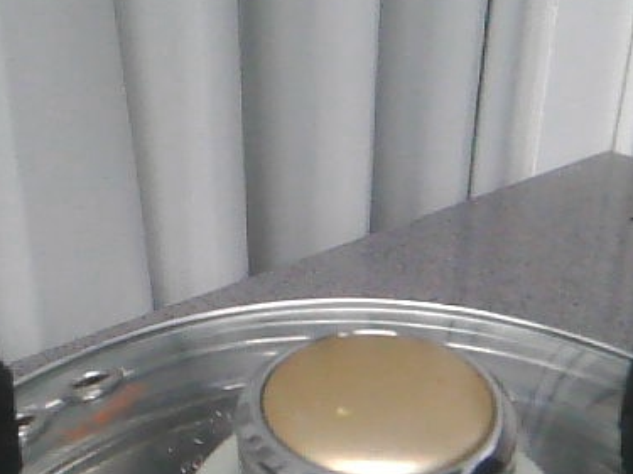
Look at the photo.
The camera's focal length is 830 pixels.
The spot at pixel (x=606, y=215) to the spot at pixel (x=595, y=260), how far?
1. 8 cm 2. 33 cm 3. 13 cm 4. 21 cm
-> 1
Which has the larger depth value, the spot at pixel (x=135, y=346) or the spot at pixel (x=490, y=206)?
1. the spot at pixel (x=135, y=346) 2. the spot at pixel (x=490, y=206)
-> 2
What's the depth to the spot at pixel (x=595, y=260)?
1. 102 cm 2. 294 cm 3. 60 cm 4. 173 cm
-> 3
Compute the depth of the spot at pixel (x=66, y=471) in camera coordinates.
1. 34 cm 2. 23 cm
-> 2
